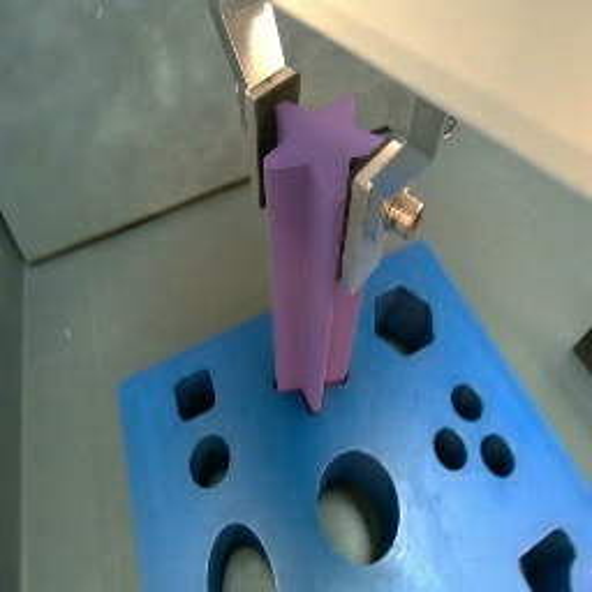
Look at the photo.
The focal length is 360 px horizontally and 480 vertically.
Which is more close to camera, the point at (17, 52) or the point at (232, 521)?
The point at (232, 521).

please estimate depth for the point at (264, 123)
140 mm.

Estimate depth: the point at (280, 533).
180 mm.

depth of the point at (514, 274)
321 mm.

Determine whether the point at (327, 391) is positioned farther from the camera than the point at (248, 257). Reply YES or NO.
NO.

